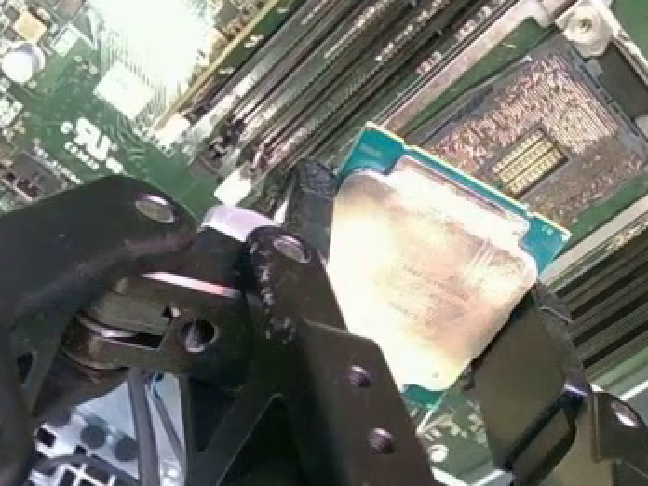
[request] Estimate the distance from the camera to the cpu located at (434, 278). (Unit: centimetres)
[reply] Around 14.2 centimetres.
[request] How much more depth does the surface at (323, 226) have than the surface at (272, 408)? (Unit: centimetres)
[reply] Around 3.6 centimetres.
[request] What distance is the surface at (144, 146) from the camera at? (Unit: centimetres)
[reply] Around 22.4 centimetres.
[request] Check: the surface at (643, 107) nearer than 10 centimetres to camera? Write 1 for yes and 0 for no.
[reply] 0
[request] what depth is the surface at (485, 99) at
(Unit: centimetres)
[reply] Around 20.5 centimetres.
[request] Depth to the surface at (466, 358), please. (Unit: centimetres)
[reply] Around 15.1 centimetres.
